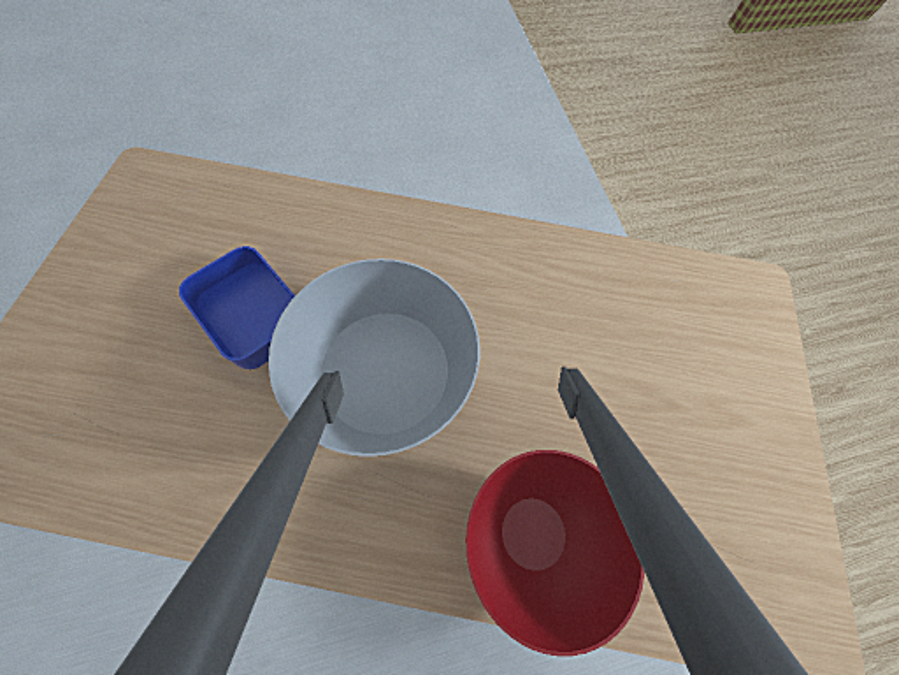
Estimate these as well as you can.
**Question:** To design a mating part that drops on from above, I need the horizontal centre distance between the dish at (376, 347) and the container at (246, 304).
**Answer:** Roughly 11.0 cm.

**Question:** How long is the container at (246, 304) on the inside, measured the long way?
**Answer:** Roughly 7.6 cm.

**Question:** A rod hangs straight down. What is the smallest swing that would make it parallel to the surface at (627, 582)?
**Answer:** Roughly 15 degrees.

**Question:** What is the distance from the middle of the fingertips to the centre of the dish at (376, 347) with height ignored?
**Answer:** Roughly 5.2 cm.

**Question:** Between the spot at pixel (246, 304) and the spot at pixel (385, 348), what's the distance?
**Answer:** Roughly 11.0 cm.

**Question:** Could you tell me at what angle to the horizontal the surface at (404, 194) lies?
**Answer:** Roughly 3 degrees.

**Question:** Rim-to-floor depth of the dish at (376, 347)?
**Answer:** Roughly 4.7 cm.

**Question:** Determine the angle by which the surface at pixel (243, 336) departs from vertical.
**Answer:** Roughly 90 degrees.

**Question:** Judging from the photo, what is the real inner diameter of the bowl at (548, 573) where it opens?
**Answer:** Roughly 8.9 cm.

